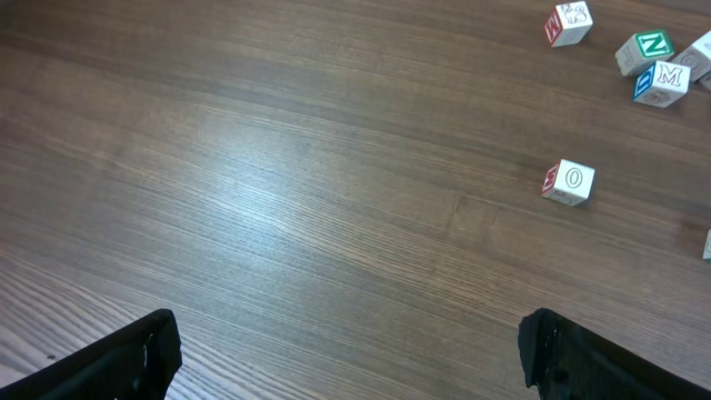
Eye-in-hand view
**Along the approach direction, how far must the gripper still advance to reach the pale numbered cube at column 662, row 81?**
Roughly 28.7 centimeters

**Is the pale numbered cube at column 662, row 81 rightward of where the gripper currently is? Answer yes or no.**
Yes

